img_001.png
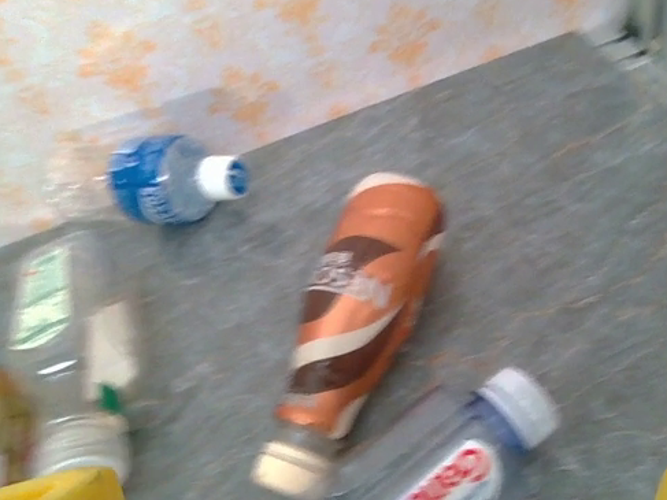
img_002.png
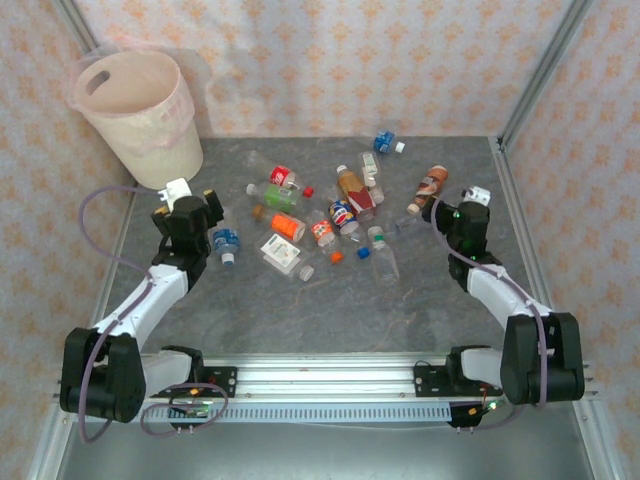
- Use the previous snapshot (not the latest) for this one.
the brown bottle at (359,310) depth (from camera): 0.246 metres
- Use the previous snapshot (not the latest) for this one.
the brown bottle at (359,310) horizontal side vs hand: left
